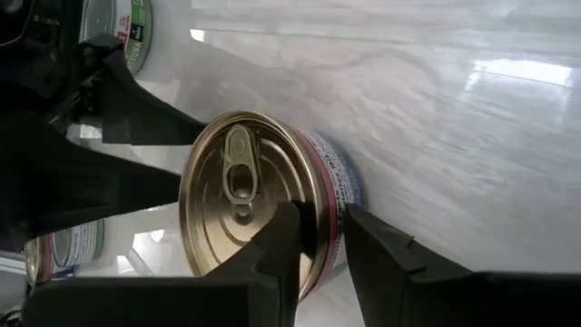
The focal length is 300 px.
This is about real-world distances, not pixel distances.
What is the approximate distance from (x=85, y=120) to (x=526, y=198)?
0.237 meters

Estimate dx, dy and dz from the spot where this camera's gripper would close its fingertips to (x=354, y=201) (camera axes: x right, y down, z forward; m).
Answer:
(0.014, -0.004, 0.008)

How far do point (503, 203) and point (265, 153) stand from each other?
0.084 metres

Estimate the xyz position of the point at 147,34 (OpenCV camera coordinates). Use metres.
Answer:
(-0.126, -0.112, 0.250)

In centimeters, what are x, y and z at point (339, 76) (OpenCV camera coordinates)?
(2.1, -4.1, 13.7)

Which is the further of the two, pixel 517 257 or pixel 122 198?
pixel 122 198

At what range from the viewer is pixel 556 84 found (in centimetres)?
9.0

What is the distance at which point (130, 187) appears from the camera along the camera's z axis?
0.472 feet

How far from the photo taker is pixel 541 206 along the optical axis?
0.091 m

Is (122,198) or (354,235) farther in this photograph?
(122,198)

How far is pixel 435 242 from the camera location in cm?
11.0

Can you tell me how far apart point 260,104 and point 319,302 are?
0.109 metres

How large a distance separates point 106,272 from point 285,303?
317 mm

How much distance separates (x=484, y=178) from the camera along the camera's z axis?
0.101 m

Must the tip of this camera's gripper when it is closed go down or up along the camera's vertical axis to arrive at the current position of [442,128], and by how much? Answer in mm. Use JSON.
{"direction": "up", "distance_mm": 32}

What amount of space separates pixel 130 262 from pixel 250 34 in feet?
0.761

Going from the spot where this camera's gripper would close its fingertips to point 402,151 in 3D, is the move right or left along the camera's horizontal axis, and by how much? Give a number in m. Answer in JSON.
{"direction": "right", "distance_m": 0.033}

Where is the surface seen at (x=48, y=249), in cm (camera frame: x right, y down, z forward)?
(-28.0, 9.6, 33.1)

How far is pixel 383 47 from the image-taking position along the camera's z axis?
12.4 centimetres

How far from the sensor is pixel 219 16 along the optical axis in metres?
0.193

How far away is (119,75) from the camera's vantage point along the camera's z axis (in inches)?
7.12

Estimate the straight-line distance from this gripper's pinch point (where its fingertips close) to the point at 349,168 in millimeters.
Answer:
28

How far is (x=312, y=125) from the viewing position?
0.146 metres

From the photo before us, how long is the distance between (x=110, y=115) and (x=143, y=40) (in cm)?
9.6

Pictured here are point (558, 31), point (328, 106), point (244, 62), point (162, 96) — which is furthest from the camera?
point (162, 96)

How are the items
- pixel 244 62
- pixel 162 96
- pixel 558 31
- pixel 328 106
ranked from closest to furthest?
pixel 558 31 < pixel 328 106 < pixel 244 62 < pixel 162 96
